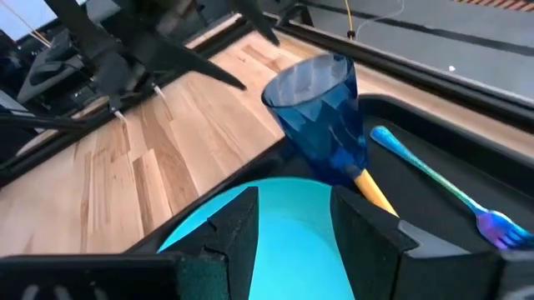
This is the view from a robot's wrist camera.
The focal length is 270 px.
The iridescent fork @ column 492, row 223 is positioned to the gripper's right.
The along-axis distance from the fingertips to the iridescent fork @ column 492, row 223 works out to 9.0 cm.
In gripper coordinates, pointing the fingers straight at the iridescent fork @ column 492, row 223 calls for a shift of 17.0 cm to the right and 7.8 cm down.
